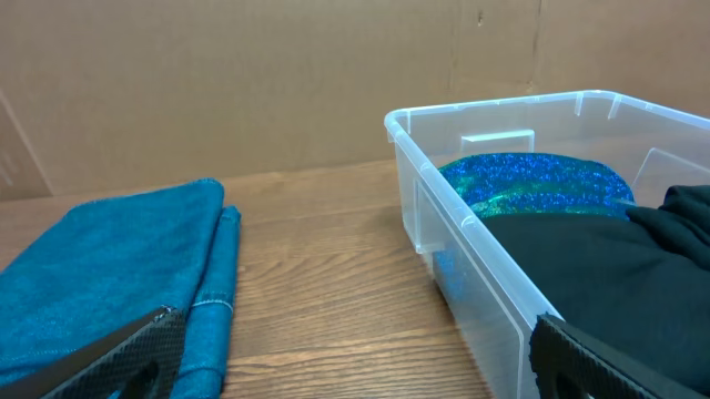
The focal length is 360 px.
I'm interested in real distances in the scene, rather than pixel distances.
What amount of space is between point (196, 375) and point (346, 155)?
43.5cm

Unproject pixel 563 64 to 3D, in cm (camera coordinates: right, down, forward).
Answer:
(34.7, -22.8, 60.0)

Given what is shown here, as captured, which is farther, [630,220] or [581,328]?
[630,220]

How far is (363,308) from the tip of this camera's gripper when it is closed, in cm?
24.4

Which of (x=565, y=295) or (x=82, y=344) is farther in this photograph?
(x=82, y=344)

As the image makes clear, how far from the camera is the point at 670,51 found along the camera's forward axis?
2.013ft

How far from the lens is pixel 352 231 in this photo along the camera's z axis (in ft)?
1.454

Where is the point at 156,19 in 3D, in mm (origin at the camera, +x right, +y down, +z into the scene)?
(-275, -250, 491)

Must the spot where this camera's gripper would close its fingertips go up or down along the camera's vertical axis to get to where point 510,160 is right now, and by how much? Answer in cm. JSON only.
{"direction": "up", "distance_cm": 8.0}

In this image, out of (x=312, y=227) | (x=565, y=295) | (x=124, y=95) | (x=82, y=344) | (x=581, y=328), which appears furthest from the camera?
(x=124, y=95)

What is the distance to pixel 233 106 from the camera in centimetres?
56.0

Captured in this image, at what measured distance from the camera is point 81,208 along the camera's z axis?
0.422 metres

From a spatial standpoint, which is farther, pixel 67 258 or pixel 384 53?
pixel 384 53

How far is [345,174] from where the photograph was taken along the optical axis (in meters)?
0.587

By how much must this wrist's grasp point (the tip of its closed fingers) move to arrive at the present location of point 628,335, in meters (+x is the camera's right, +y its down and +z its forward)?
(0.149, 0.040, 0.098)

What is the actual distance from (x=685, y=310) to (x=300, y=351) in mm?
255

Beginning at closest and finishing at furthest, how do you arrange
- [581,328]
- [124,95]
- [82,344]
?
1. [581,328]
2. [82,344]
3. [124,95]

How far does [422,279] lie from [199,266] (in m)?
0.212

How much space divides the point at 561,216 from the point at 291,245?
0.917 ft

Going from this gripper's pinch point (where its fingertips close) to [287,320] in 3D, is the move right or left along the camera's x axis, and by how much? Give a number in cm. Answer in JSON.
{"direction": "left", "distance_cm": 6.0}

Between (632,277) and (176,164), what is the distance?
1.980ft

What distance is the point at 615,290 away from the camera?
0.717ft

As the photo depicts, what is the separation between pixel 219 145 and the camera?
585 mm

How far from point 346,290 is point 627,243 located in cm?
23.3

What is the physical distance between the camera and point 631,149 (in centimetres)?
39.2

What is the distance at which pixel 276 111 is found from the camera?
1.875 ft

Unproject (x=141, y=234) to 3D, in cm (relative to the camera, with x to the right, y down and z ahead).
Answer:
(-22.0, 3.5, 36.6)
